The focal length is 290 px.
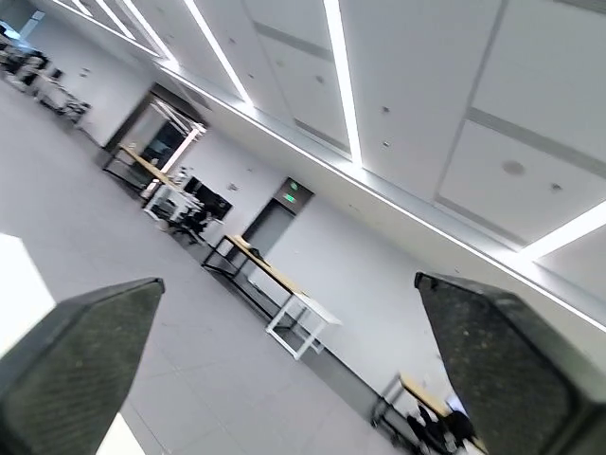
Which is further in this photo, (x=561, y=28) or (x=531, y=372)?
(x=561, y=28)

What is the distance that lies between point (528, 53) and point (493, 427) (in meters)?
1.985

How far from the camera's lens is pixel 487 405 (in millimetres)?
65

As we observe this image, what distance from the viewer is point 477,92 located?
172.9cm

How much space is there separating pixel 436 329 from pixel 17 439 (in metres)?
0.096

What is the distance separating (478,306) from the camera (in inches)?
2.66

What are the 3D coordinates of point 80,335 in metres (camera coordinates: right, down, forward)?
(-0.045, 0.017, 0.060)

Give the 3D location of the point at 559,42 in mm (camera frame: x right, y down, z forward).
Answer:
(1177, -944, 1268)

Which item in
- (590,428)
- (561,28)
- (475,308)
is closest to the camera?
(590,428)

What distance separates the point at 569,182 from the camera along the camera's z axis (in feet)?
5.920

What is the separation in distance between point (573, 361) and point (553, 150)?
2.289m

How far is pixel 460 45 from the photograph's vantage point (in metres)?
1.576

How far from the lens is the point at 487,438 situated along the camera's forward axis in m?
0.065

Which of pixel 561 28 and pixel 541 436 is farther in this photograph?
pixel 561 28

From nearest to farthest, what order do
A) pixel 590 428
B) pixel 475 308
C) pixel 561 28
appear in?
1. pixel 590 428
2. pixel 475 308
3. pixel 561 28

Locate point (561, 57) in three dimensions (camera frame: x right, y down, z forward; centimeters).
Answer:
(122.1, -90.2, 131.0)

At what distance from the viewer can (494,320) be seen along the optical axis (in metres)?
0.062

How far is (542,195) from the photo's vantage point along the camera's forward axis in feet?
6.631

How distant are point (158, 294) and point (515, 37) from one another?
1.981m

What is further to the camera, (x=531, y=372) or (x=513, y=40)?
(x=513, y=40)

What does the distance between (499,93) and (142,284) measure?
2.167m

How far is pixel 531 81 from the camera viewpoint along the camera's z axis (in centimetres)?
148.5

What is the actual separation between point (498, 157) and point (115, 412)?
2491 mm
